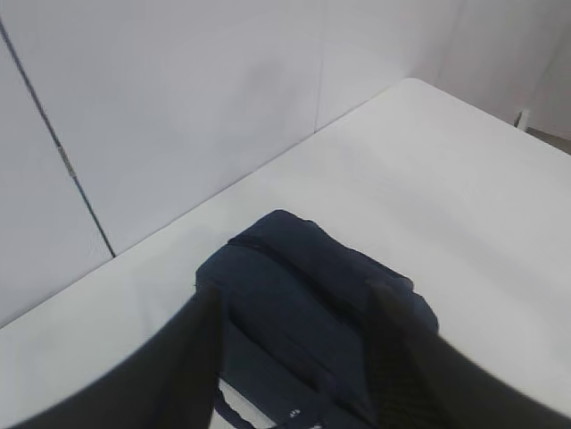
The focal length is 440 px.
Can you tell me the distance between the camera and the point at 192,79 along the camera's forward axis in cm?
50.3

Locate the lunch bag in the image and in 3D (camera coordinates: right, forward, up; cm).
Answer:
[303,305], at (1.5, 36.7, -8.8)

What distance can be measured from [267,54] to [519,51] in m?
1.001

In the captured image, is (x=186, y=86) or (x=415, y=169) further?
(x=415, y=169)

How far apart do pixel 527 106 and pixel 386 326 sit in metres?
1.798

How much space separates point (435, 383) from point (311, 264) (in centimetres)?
31.1

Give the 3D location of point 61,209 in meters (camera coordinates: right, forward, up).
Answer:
(-0.242, 0.476, -0.010)

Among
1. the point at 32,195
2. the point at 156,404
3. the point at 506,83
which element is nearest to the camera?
the point at 156,404

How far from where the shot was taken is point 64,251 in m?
0.517

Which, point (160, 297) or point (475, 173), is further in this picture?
point (475, 173)

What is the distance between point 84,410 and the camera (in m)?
0.065

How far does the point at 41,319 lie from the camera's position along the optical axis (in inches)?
21.27

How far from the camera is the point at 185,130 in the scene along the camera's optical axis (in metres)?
0.540

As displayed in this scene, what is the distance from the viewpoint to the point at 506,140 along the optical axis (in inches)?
30.52

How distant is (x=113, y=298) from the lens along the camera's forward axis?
1.849ft

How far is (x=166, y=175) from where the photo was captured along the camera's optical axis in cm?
56.4

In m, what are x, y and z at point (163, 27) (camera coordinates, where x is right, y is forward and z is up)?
(-0.121, 0.441, 0.172)

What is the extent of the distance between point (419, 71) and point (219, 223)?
0.540 meters
